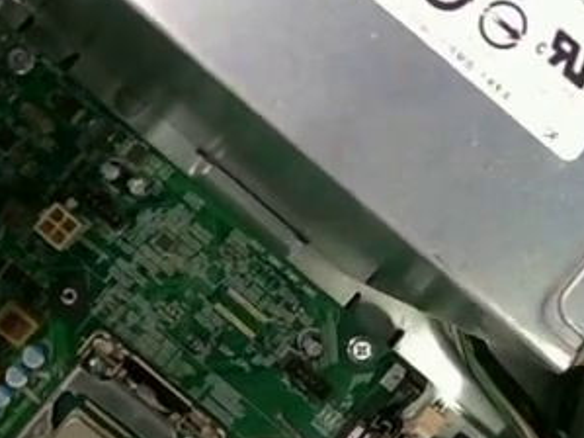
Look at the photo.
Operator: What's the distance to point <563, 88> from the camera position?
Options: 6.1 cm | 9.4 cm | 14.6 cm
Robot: 9.4 cm
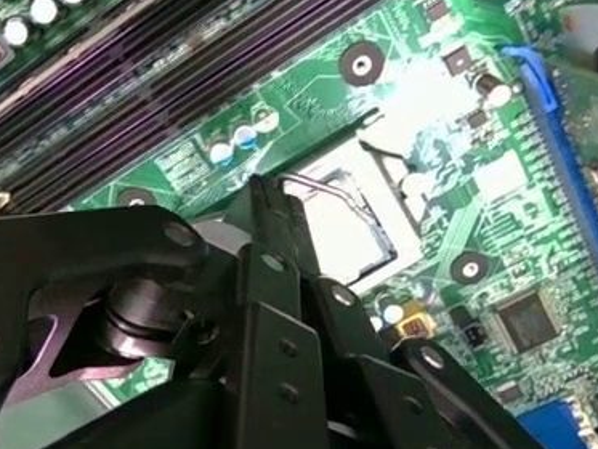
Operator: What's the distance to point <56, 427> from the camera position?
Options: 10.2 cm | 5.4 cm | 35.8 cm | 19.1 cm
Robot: 19.1 cm
